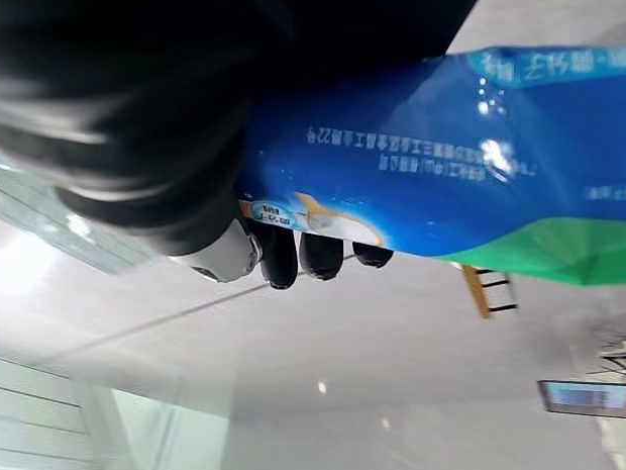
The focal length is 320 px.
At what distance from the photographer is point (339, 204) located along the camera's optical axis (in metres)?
0.089

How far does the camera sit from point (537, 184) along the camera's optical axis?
0.067 metres

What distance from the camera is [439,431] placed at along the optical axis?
1.203 m

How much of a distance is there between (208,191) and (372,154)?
39mm

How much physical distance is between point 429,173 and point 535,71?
0.084ft

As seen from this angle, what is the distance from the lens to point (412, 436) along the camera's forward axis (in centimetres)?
124.2

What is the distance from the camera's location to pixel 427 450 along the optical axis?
47.12 inches

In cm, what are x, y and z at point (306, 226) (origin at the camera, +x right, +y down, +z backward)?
(-0.2, -0.2, -9.7)

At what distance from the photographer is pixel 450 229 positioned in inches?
3.10

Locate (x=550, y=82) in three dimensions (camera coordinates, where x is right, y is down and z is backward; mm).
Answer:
(45, -29, -64)

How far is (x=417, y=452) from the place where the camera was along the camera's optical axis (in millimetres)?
1212

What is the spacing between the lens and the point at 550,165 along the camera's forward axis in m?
0.066

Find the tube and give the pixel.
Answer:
(442, 175)

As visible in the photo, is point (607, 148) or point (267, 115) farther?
point (267, 115)

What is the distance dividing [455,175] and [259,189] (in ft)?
0.164

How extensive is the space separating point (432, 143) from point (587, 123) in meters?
0.027

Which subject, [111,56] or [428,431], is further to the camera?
[428,431]

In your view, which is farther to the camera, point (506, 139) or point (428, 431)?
point (428, 431)
